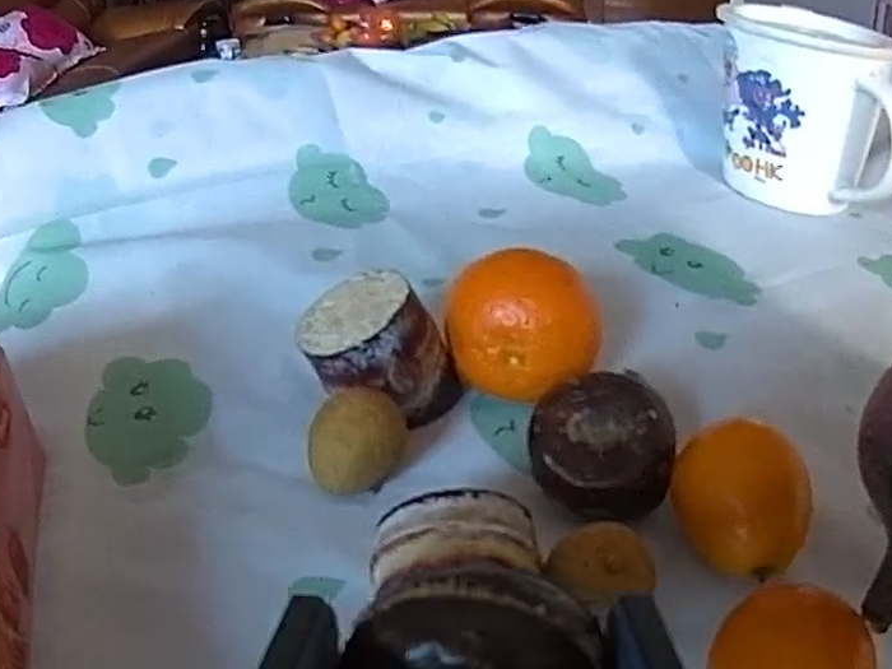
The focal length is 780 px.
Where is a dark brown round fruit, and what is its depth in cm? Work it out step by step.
Position in the image: (602, 436)
Endpoints: (528, 446), (676, 446)
Apparent span = 676 − 528 = 148 px
Physical span ≈ 3.8 cm
Distance from the camera = focal length × physical span / apparent span = 780 × 3.8 / 148 = 20.0 cm
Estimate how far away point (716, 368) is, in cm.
25.3
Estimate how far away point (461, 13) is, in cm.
289.0
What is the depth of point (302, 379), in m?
0.250
